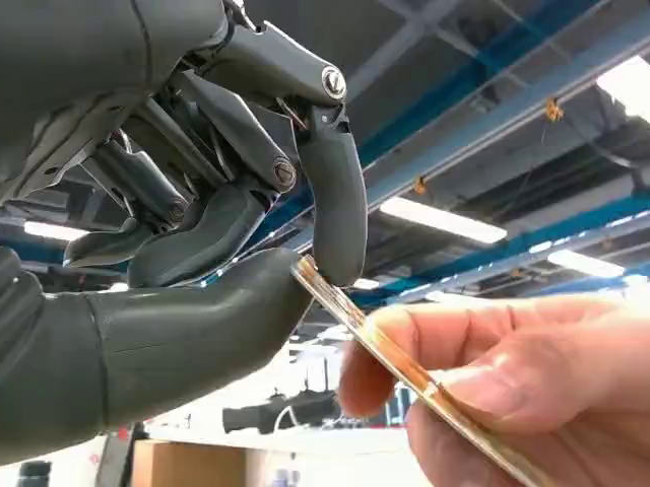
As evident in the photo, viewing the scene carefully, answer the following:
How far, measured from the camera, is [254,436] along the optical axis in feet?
1.956

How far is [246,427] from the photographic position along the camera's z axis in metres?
0.646

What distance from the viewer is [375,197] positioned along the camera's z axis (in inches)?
119.15

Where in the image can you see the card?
(403, 370)

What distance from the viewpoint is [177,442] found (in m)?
0.904

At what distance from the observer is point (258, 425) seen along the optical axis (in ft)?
2.025
